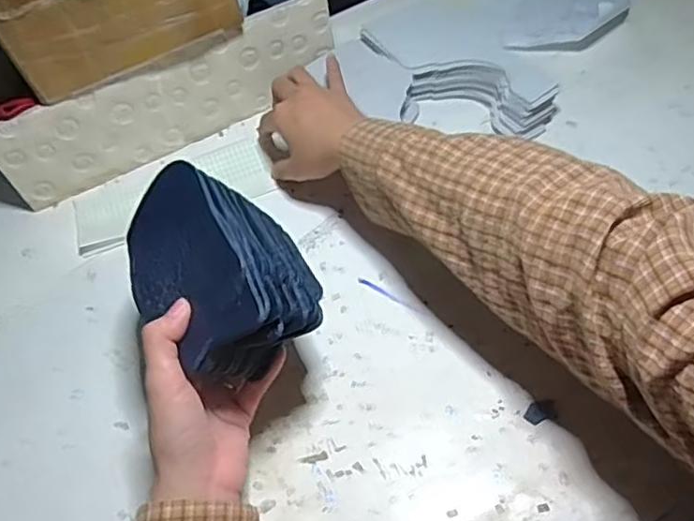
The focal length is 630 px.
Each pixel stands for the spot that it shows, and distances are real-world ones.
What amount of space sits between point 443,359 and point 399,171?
0.454 ft

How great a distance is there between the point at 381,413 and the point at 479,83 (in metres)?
0.346

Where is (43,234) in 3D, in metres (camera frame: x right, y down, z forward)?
(-0.268, -0.019, 0.594)

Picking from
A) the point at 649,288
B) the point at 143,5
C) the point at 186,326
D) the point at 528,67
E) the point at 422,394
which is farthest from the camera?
the point at 528,67

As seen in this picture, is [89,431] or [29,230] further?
[29,230]

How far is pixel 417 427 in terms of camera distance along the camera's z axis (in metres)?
0.421

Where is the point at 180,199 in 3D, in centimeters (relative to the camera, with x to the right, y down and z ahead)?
(-9.9, -3.5, 40.0)

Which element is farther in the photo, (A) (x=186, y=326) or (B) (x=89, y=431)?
(B) (x=89, y=431)

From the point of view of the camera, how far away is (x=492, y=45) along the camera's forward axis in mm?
621

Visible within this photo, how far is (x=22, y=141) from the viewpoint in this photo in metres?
0.565

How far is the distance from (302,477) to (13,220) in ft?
1.255

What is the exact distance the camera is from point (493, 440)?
40.6 cm

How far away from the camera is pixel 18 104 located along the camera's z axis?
1.831ft

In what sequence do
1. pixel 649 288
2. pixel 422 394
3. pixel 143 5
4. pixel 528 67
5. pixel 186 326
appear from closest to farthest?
pixel 649 288 < pixel 186 326 < pixel 422 394 < pixel 143 5 < pixel 528 67

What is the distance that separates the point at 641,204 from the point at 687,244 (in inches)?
1.58

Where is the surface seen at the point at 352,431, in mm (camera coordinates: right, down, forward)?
(6, 120, 426)

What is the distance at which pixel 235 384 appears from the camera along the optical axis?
1.330 ft

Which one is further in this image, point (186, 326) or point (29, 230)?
point (29, 230)

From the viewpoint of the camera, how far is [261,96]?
2.131 feet

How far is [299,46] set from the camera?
636 mm

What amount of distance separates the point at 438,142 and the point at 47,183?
37.1 centimetres

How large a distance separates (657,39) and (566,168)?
1.301 ft

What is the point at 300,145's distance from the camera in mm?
513
